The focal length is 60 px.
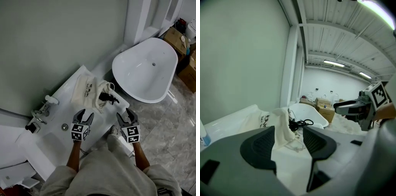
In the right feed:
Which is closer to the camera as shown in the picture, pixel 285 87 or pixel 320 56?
pixel 285 87

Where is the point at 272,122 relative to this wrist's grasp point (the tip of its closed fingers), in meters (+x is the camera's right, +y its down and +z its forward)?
(-0.098, 0.054, 0.110)

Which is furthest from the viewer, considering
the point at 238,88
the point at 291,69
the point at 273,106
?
the point at 291,69

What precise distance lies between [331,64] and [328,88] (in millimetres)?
1807

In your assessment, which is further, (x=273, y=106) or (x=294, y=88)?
(x=294, y=88)

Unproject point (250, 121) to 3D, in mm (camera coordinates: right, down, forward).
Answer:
(-267, 141, 252)

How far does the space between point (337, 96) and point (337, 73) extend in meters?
1.83

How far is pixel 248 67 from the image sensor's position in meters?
0.36

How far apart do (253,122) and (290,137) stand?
236 mm

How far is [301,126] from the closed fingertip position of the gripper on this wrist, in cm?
21.2

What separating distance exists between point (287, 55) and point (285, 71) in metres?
0.36

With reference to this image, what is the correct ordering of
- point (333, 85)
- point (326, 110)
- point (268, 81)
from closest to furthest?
1. point (268, 81)
2. point (326, 110)
3. point (333, 85)

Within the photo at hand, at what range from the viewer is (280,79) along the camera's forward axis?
41.98 inches

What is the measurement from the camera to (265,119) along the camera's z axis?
10.27 inches

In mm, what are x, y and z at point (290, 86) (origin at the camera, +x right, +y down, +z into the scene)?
(-165, -264, 1272)

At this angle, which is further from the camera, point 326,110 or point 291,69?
point 326,110

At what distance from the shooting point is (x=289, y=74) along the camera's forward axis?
3.707 ft

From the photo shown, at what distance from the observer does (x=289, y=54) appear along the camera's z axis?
104.2cm

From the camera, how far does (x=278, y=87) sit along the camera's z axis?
105.9cm

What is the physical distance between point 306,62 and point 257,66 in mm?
4082

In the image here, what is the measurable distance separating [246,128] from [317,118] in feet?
3.67

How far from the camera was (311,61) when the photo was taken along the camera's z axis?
149.25 inches

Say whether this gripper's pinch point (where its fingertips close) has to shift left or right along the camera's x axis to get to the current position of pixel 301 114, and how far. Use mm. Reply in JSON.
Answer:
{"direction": "right", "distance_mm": 111}

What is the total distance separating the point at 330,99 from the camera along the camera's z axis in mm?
4469

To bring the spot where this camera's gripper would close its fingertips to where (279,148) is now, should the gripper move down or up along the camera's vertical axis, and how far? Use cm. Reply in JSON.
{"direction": "down", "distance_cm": 14.0}

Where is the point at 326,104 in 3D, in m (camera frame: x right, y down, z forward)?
(1.144, 0.232, 2.196)

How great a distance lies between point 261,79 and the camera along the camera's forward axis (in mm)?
550
